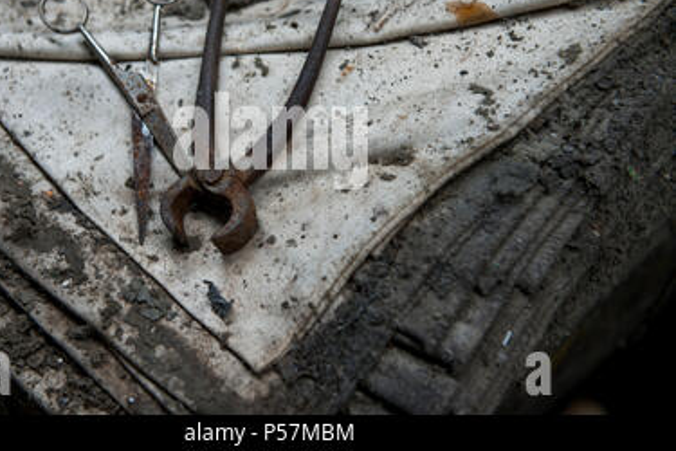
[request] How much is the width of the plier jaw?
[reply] roughly 53 mm
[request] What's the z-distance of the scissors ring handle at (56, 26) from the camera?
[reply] roughly 690 mm
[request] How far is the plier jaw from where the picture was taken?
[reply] roughly 584 mm
